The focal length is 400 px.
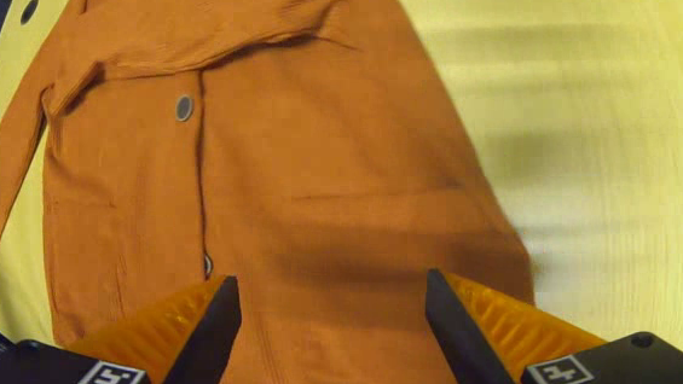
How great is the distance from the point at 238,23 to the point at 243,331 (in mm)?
237

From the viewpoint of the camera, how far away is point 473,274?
7.94 inches

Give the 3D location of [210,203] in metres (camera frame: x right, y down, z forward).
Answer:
(-0.089, 0.011, 0.257)

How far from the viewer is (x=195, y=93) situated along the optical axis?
0.26 meters

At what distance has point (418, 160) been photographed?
212 mm

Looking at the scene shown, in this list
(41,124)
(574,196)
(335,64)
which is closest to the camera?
(574,196)

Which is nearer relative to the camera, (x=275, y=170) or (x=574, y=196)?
(x=574, y=196)

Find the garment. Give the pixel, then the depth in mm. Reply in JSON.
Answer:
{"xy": [268, 181], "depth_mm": 244}

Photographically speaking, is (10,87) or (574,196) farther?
(10,87)

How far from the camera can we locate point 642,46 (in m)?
0.18

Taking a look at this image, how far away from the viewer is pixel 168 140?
268 millimetres

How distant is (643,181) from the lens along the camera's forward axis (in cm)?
17.8

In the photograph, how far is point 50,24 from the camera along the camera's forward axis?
38.7 centimetres

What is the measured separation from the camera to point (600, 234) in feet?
0.61

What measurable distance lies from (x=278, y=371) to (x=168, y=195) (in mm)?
162

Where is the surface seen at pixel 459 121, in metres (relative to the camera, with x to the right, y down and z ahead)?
(0.068, -0.044, 0.211)

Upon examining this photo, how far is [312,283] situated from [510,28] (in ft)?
0.71

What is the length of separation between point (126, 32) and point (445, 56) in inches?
10.59
